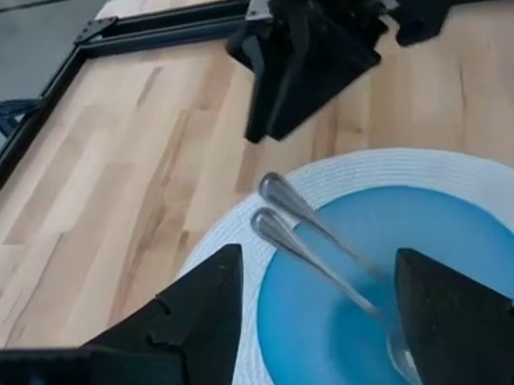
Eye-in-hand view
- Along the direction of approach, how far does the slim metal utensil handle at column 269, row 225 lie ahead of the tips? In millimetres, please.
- Approximately 181 mm
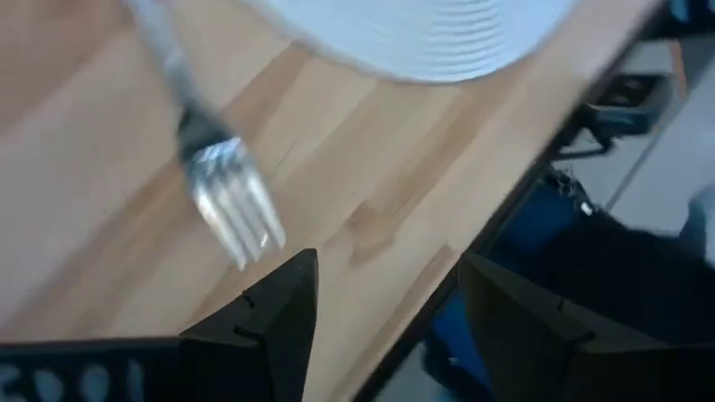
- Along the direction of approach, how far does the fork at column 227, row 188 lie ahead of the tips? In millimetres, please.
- Approximately 85 mm
